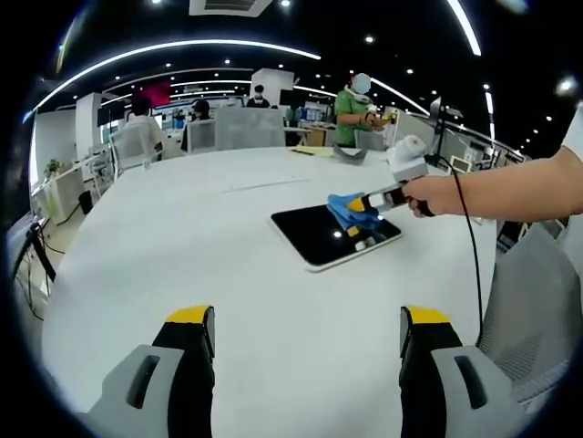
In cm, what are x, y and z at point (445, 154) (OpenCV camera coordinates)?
(498.7, -238.2, 507.6)

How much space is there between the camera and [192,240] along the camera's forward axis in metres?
0.290

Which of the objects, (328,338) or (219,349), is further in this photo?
(328,338)

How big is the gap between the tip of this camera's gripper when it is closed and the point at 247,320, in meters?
0.101

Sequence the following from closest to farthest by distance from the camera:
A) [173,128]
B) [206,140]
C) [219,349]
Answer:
[219,349] < [206,140] < [173,128]

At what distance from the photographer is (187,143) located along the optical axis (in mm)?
1660

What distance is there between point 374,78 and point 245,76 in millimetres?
4230

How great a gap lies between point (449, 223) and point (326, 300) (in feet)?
1.584

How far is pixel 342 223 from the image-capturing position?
37.8 cm

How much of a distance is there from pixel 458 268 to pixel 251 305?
376 millimetres

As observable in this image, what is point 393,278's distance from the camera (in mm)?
260

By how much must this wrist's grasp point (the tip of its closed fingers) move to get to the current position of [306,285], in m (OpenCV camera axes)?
(0.007, 0.030, 0.118)

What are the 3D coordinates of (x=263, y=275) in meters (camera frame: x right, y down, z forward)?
(-0.052, 0.069, 0.249)

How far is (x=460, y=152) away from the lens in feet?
15.205

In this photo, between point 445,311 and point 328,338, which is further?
point 445,311

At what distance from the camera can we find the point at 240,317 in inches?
7.42

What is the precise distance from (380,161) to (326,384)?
1.189 meters

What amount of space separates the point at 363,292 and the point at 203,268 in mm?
222

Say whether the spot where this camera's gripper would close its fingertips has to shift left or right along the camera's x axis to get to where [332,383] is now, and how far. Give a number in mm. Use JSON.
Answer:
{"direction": "right", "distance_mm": 30}

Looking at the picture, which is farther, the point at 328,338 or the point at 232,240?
the point at 232,240

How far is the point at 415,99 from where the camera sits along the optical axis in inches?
173.32

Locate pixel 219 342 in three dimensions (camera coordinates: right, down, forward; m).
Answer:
(-0.084, 0.121, 0.157)

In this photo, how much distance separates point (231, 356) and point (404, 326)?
15.7 centimetres

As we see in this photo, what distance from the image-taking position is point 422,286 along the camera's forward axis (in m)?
0.246

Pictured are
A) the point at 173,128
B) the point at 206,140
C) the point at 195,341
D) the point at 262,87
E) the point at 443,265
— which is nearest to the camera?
the point at 195,341

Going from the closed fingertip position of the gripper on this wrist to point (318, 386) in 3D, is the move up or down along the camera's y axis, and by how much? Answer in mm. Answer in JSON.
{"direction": "down", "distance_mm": 98}

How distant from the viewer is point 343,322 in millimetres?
196
